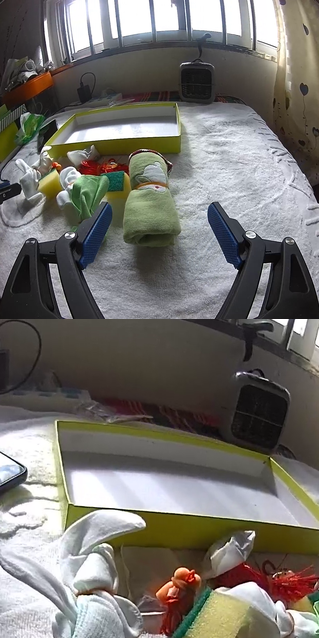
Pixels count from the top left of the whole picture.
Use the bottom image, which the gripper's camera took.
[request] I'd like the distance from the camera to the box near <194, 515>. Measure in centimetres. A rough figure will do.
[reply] Approximately 22 centimetres
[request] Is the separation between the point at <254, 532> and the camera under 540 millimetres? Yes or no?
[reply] Yes
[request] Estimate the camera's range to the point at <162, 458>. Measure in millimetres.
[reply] Approximately 365 millimetres
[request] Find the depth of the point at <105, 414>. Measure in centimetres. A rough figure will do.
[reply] Approximately 44 centimetres
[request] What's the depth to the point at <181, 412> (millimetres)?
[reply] Approximately 652 millimetres
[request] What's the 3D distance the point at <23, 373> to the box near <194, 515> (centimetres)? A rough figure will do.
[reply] Approximately 47 centimetres
